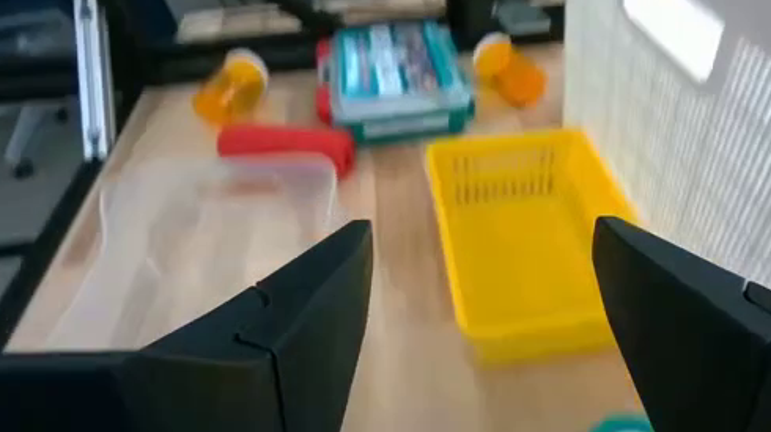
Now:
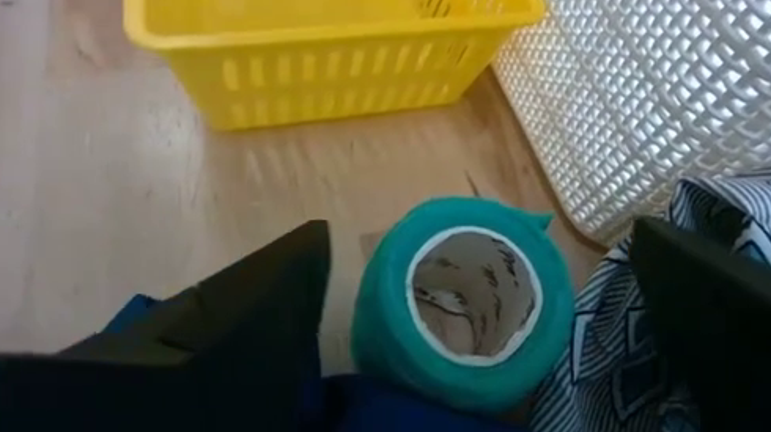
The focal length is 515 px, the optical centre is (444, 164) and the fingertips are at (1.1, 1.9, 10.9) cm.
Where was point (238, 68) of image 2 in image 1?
[504, 341]
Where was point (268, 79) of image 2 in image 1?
[517, 344]
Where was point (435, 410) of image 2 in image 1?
out of view
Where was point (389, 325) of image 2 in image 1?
out of view
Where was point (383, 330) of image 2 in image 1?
out of view
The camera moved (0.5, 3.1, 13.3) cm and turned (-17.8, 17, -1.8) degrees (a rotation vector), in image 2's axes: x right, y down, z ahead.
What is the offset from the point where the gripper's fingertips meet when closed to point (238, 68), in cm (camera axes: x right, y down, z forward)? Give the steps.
Match in image 1: (504, 341)
Lens distortion: small
With the camera's turn undone = (504, 341) rotated by (17.8, -17, 1.8) degrees = (347, 174)
Parallax in x = 347 - 238 = 109 px
Pixels from centre = 347 - 444 = -97 px
Depth = (focal length * move right - pixels from centre * move ahead) / parallax = (515 * 0.5 - (-97) * 13.3) / 109 = (257.5 - (-1290.1)) / 109 = 1547.6 / 109 = 14.2 cm
Right of the camera = (x - centre x) * depth / focal length = (238 - 444) * 14.2 / 515 = -5.7 cm
Down from the camera = (y - centre y) * depth / focal length = (68 - 164) * 14.2 / 515 = -2.6 cm
Offset = (right, down, depth) - fingertips = (-5.7, -2.6, 14.2) - (1.1, 1.9, 10.9) = (-6.8, -4.5, 3.3) cm
Would closing now pinch that exact spot? no
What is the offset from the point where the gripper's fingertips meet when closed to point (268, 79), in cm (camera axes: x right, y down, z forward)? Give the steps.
Match in image 1: (517, 344)
Lens distortion: small
With the camera's turn undone = (517, 344) rotated by (17.8, -17, 1.8) degrees = (359, 176)
Parallax in y = 176 - 79 = 97 px
Pixels from centre = 176 - 164 = 12 px
Depth = (focal length * move down - pixels from centre * move ahead) / parallax = (515 * 3.1 - 12 * 13.3) / 97 = (1596.5 - 159.6) / 97 = 1436.9 / 97 = 14.8 cm
Right of the camera = (x - centre x) * depth / focal length = (268 - 444) * 14.8 / 515 = -5.1 cm
Down from the camera = (y - centre y) * depth / focal length = (79 - 164) * 14.8 / 515 = -2.4 cm
Offset = (right, down, depth) - fingertips = (-5.1, -2.4, 14.8) - (1.1, 1.9, 10.9) = (-6.2, -4.3, 3.9) cm
Would closing now pinch that exact spot? no
